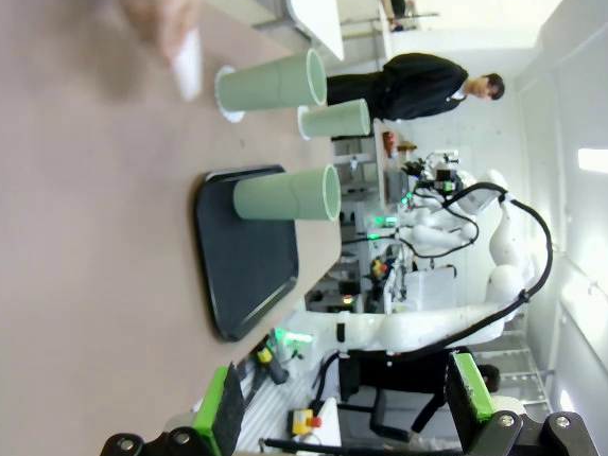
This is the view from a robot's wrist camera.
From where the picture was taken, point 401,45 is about 359.7 centimetres away.
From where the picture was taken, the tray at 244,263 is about 65.2 centimetres away.
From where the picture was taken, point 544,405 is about 379.1 centimetres away.
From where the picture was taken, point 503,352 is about 460.4 centimetres away.
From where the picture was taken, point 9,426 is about 23.0 centimetres away.
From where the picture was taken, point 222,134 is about 60.3 centimetres away.
